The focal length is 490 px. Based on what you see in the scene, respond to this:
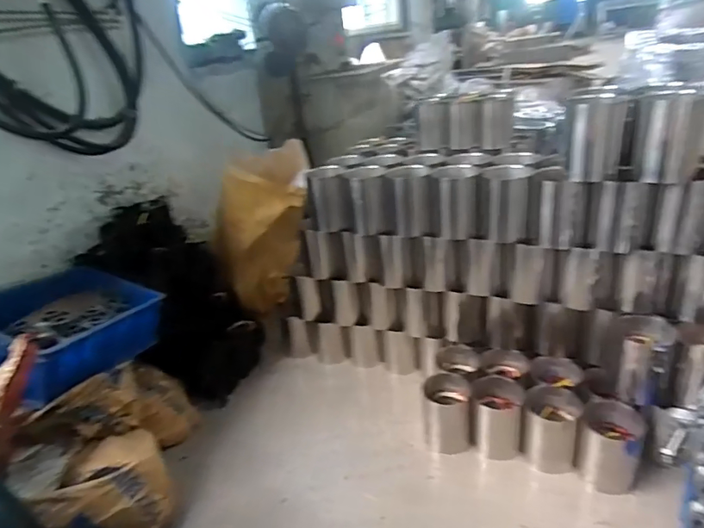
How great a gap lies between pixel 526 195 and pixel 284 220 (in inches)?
38.10

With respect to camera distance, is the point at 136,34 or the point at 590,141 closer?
the point at 590,141

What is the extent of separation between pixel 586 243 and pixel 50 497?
4.107 feet

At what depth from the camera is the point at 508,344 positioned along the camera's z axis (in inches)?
52.01

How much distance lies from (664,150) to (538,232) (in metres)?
0.29

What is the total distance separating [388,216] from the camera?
4.291ft

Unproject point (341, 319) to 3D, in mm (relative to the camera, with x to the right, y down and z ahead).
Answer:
(-33, 172, 1527)

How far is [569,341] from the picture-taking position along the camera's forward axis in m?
1.27

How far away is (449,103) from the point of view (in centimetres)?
137.9

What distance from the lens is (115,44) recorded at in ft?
4.91

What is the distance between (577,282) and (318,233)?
69.3 cm

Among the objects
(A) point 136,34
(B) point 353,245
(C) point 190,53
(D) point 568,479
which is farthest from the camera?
(C) point 190,53

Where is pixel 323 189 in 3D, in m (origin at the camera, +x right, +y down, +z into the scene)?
(-0.079, -0.204, 1.350)

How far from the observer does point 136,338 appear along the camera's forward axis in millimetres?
1270

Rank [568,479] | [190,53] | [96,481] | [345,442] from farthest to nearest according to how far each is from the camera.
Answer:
[190,53] > [345,442] > [568,479] > [96,481]

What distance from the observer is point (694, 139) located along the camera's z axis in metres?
0.96

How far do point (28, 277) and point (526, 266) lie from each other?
1.28 metres

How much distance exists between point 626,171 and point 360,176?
0.61 meters

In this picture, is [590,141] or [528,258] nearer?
[590,141]

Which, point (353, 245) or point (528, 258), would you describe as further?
point (353, 245)

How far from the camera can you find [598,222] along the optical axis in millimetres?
1096

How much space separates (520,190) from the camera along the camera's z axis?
45.13 inches

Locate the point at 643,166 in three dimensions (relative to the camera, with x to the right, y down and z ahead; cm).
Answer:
(60.1, -20.1, 102.3)
